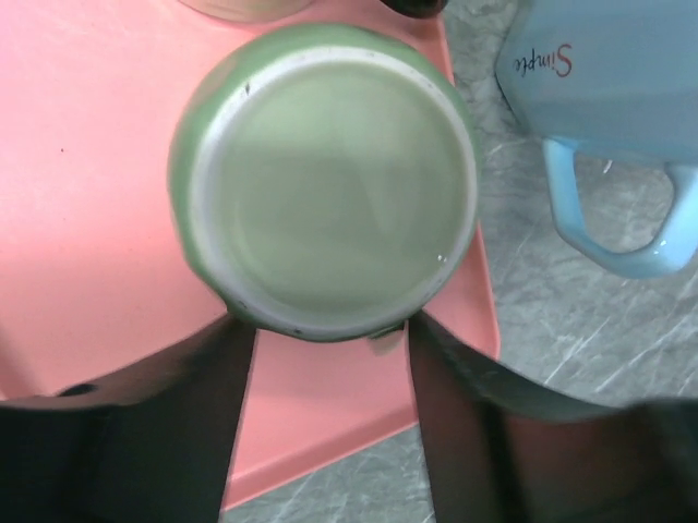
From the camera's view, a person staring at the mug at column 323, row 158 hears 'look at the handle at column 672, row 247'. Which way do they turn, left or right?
Right.
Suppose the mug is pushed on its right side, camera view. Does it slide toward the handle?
No.
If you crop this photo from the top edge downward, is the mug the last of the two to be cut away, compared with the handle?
No.
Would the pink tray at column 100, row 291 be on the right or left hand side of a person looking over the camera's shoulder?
Left.
